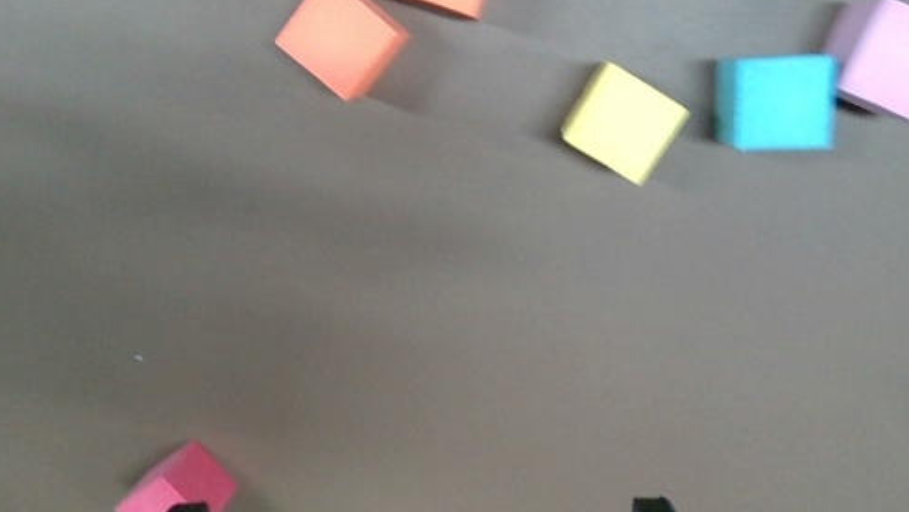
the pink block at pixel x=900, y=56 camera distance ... 46 cm
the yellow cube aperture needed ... 7 cm
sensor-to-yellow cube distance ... 48 cm
